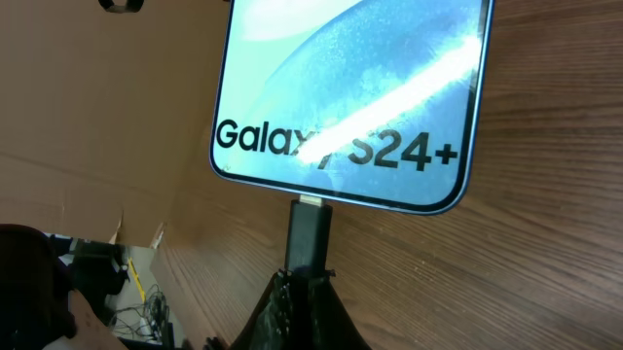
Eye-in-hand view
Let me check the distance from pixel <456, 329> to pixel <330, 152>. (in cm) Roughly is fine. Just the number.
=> 31
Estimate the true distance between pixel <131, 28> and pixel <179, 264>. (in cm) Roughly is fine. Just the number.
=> 56
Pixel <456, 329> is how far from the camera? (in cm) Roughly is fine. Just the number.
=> 31
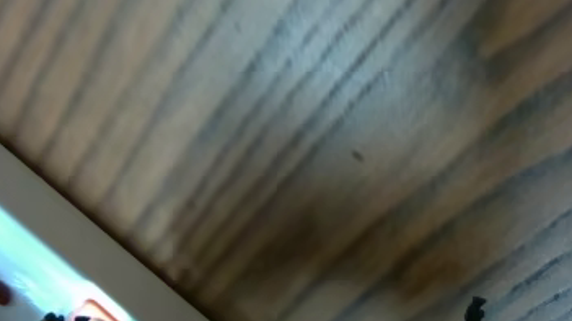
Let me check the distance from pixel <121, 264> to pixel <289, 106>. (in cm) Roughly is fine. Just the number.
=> 6
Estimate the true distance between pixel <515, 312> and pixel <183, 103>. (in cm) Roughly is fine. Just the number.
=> 9
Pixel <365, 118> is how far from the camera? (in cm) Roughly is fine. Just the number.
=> 11
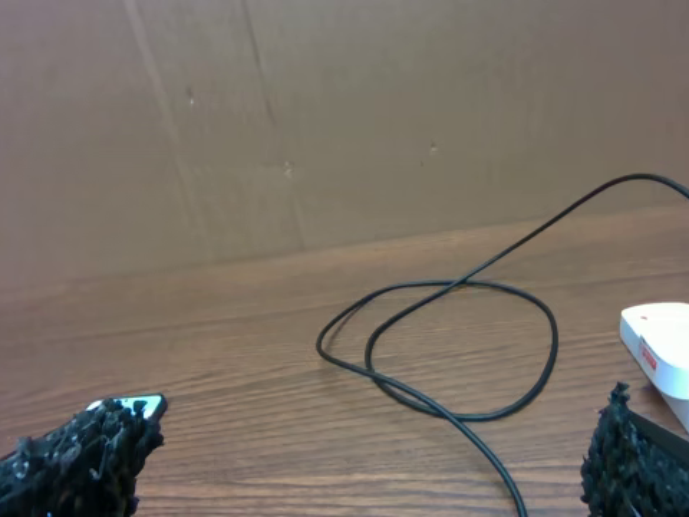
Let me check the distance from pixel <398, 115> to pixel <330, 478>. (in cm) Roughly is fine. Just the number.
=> 42
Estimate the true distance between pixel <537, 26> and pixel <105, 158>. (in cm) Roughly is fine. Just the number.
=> 58
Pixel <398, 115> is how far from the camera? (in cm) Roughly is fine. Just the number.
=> 57
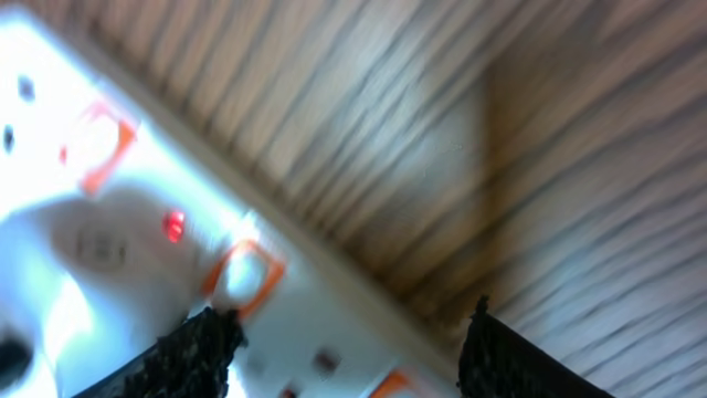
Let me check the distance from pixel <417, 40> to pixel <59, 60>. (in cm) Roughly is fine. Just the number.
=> 10
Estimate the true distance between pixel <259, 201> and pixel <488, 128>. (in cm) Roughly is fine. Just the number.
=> 7
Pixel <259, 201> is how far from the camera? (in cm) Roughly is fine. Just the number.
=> 11
